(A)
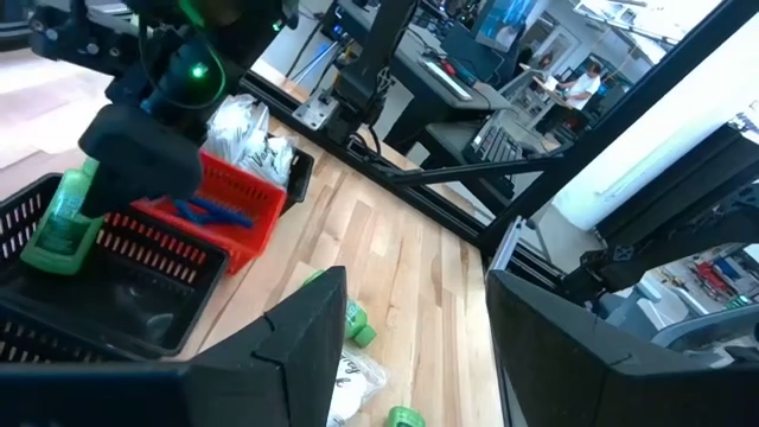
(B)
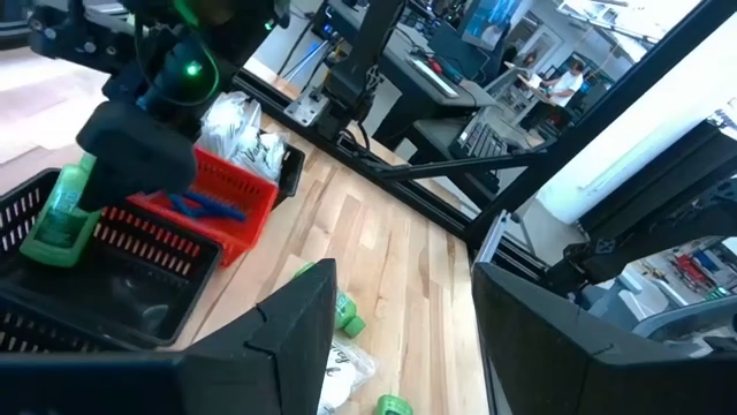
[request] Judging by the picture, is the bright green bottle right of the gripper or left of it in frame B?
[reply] left
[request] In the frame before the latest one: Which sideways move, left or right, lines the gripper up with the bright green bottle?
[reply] left
